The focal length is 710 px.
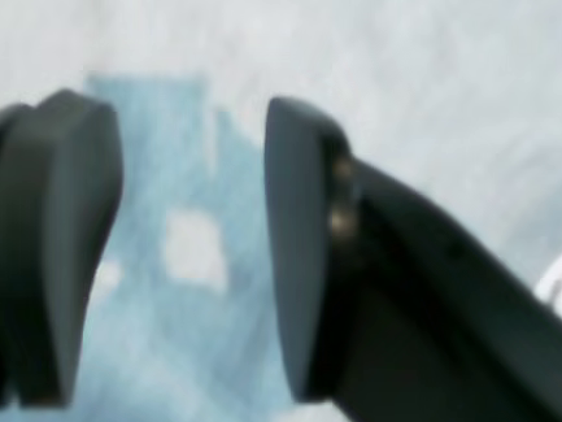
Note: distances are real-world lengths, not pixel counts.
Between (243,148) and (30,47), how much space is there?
0.235 ft

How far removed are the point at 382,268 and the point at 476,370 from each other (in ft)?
0.063

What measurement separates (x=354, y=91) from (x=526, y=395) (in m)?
0.181

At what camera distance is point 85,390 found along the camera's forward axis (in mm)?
203

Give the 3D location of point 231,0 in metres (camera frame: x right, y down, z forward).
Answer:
(-0.016, -0.066, 0.221)

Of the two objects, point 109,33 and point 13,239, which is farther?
point 109,33

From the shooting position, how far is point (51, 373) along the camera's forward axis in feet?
0.280

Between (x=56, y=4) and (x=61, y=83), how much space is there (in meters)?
0.024

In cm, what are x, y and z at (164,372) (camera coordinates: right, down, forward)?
(-3.6, 4.8, 21.3)

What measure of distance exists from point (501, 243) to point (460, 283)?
191mm

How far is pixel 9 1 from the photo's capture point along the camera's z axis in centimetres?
19.3

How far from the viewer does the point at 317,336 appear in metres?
0.093

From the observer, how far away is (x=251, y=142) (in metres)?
0.224

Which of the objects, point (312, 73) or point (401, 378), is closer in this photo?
point (401, 378)

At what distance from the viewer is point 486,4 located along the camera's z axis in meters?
0.258

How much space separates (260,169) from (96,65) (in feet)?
0.197

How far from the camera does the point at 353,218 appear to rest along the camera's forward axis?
89 mm

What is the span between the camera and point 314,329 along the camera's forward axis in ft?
0.305

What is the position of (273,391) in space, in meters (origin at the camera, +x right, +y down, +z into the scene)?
(-0.004, 0.055, 0.225)

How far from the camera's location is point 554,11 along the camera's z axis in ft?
0.886
